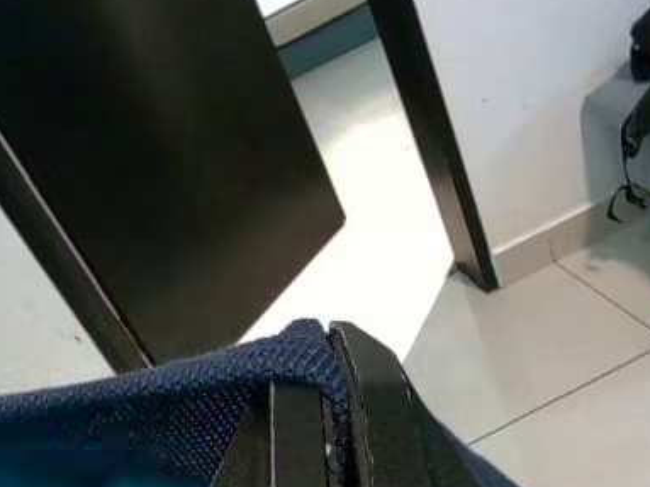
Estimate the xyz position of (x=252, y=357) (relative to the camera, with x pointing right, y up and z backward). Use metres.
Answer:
(-0.010, -0.015, -0.089)

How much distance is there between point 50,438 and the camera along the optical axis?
102 millimetres

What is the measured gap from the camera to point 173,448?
0.319 feet

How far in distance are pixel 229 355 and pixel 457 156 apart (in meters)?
1.234

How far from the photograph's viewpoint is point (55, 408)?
97 millimetres

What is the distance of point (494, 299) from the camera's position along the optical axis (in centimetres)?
139.3

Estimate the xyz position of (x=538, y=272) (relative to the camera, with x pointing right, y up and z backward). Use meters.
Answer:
(0.423, -0.055, -1.410)

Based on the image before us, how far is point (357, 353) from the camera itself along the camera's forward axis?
3.55 inches

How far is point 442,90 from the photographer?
4.023 ft

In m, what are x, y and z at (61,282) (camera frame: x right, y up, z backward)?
(-0.482, -0.069, -1.216)

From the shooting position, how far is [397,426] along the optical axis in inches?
3.19

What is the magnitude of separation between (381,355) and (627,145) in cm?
118.5

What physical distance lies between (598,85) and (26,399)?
1.341 m

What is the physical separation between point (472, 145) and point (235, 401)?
1.240m

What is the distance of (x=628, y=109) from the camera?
1.185m

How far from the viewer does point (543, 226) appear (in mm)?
1383

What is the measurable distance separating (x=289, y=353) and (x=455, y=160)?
123.5cm
